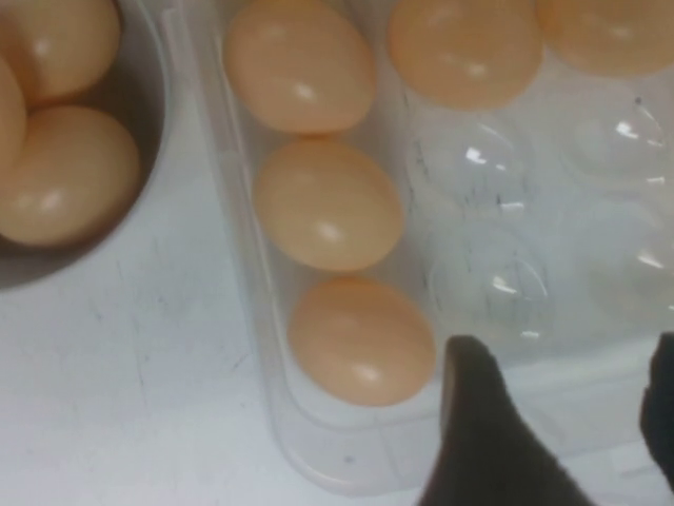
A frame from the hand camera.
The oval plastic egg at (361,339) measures 5.5 centimetres across.
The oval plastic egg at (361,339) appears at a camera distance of 22.1 centimetres.
